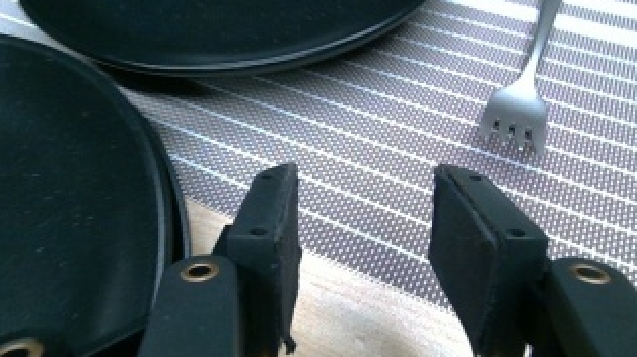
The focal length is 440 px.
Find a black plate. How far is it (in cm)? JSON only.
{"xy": [195, 9], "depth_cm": 20.7}
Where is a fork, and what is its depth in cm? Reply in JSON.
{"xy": [514, 112], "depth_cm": 16.9}
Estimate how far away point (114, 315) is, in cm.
10.6
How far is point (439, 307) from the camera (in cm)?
13.3
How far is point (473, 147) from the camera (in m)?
0.167
